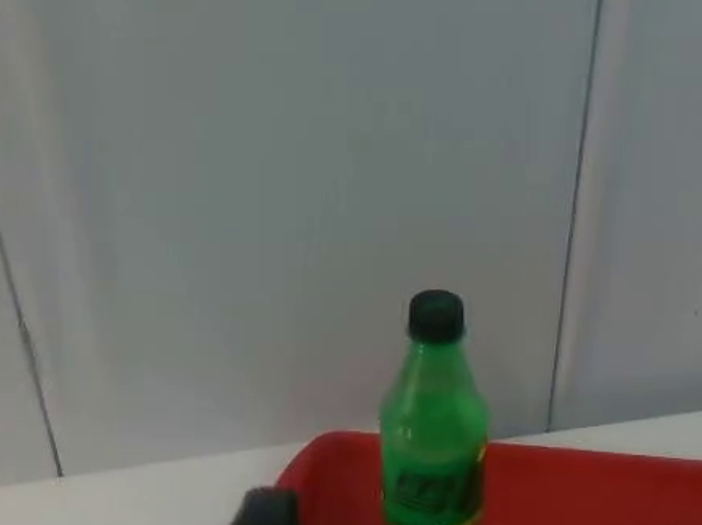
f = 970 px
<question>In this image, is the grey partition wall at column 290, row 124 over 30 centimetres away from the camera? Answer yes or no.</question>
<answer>Yes.</answer>
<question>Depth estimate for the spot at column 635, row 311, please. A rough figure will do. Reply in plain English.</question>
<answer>The camera is separated from the spot at column 635, row 311 by 77 centimetres.</answer>
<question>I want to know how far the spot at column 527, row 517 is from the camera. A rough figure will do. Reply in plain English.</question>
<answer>The spot at column 527, row 517 sits 69 centimetres from the camera.</answer>
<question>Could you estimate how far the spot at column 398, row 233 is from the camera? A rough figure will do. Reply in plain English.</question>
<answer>From the lens, the spot at column 398, row 233 is about 68 centimetres away.</answer>
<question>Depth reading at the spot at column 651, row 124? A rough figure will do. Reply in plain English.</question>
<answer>The spot at column 651, row 124 lies at roughly 67 centimetres from the camera.</answer>
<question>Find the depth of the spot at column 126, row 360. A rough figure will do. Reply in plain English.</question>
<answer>The z-distance from the camera to the spot at column 126, row 360 is 69 centimetres.</answer>
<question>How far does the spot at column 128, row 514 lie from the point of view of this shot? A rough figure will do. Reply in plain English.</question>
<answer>The spot at column 128, row 514 appears at a camera distance of 71 centimetres.</answer>
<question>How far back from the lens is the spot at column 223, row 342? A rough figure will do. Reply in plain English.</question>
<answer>The spot at column 223, row 342 appears at a camera distance of 70 centimetres.</answer>
